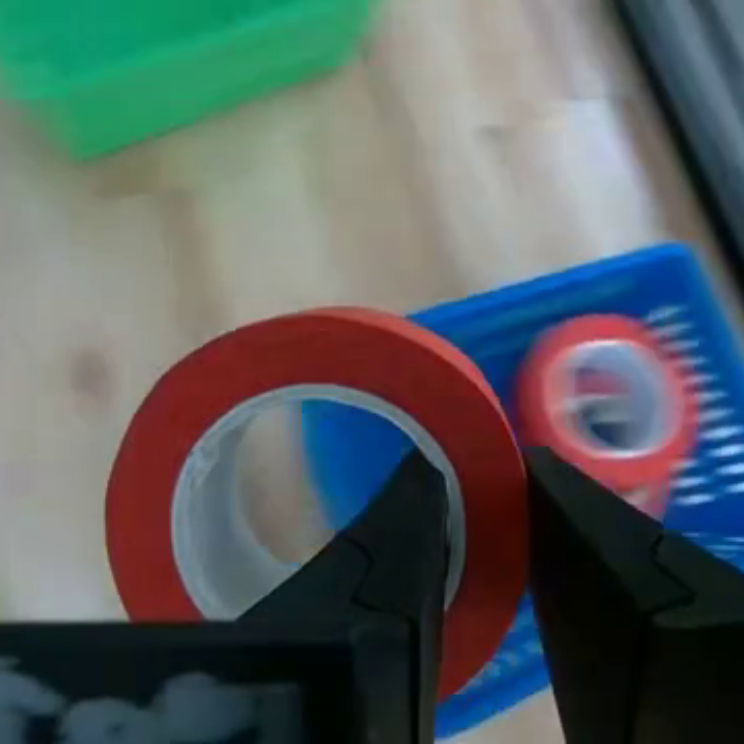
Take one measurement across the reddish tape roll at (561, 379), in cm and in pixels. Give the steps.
Actual size ≈ 6.3 cm
Opposite edges: (531, 348), (691, 447)
Size in pixels = √((691 - 531)² + (447 - 348)²) = 188 px
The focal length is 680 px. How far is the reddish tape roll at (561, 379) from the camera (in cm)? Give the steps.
Distance = focal length × actual size / size in pixels = 680 × 6.3 / 188 = 22.8 cm
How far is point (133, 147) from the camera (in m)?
0.262
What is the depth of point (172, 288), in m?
0.249
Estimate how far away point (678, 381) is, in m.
0.233
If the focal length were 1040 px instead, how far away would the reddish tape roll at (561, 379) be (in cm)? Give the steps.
Distance = focal length × actual size / size in pixels = 1040 × 6.3 / 188 = 34.9 cm
